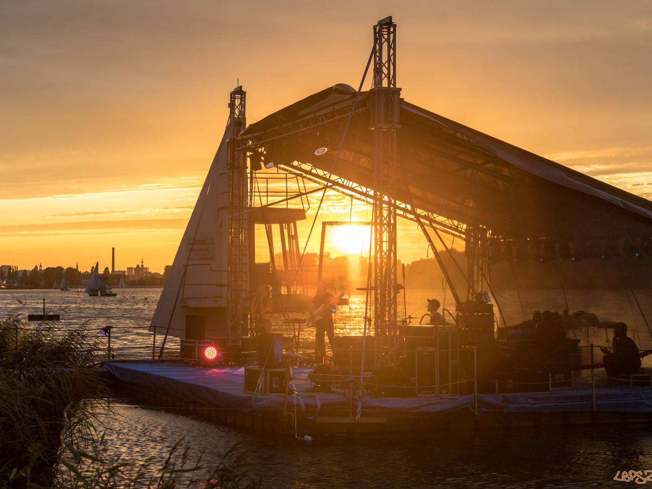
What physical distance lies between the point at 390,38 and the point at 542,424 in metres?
7.98

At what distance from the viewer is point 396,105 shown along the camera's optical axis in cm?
1222

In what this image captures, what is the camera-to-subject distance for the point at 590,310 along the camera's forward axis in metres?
16.5

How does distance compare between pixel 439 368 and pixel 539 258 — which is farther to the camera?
pixel 539 258

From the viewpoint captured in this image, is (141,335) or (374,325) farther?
(141,335)

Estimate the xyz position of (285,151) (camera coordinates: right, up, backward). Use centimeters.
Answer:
(-105, 238, -1614)

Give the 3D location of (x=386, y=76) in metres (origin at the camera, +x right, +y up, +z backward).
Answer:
(1.19, 3.31, -12.32)

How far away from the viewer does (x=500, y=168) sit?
15.3 meters

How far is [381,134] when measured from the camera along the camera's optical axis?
12.4 m

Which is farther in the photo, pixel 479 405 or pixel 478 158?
pixel 478 158

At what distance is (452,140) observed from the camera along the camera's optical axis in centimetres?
1404

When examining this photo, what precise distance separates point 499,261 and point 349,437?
12225 mm

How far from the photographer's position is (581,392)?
40.3 feet

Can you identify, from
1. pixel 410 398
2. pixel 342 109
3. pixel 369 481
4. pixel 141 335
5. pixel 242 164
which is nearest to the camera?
pixel 369 481

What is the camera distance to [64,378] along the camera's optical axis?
26.8 ft

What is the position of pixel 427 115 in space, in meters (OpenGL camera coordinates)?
(2.06, 2.62, -12.68)

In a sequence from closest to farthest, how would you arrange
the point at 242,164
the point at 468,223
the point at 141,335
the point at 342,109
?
the point at 342,109, the point at 242,164, the point at 468,223, the point at 141,335

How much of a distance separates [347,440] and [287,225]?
2149 cm

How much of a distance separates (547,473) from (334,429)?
3.57 meters

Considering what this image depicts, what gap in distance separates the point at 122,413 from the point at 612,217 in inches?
456

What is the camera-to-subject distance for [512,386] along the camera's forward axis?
1218 centimetres

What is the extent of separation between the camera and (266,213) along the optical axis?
88.5 feet

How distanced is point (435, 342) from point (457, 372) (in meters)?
0.82
